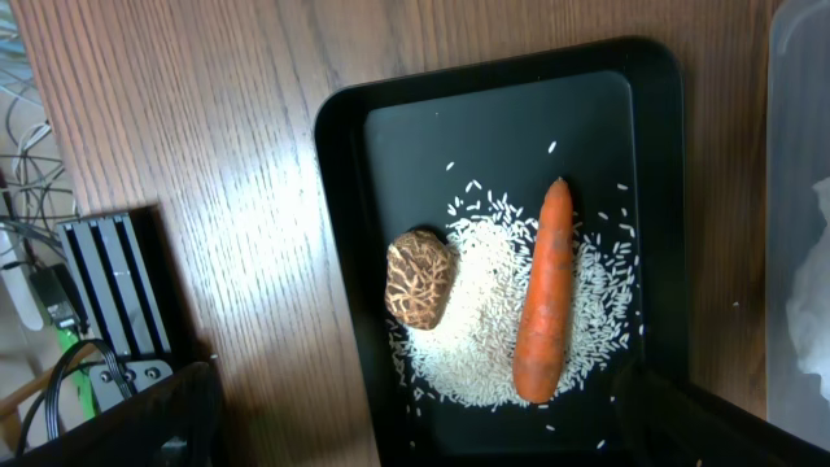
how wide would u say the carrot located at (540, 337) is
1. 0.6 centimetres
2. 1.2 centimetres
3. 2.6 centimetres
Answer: 3.
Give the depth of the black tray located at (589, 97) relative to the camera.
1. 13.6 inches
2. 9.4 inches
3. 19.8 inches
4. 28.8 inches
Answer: 2.
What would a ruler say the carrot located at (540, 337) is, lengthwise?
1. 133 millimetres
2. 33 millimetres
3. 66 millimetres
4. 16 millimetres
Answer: 1.
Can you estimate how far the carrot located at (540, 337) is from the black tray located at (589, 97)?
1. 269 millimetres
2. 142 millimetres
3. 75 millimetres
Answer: 2.
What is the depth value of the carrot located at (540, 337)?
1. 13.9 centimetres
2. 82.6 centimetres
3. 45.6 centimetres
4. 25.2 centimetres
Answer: 4.
